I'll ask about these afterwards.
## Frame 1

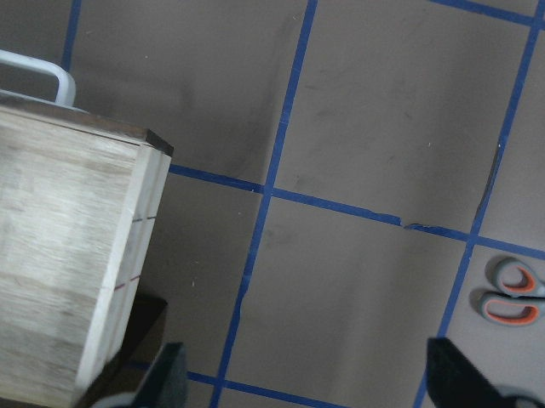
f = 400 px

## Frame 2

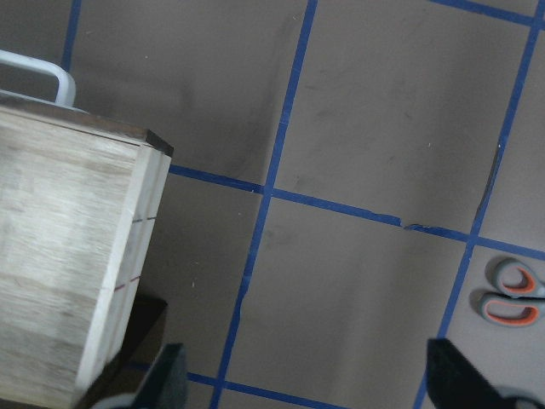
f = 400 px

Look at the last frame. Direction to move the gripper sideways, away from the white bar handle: right.
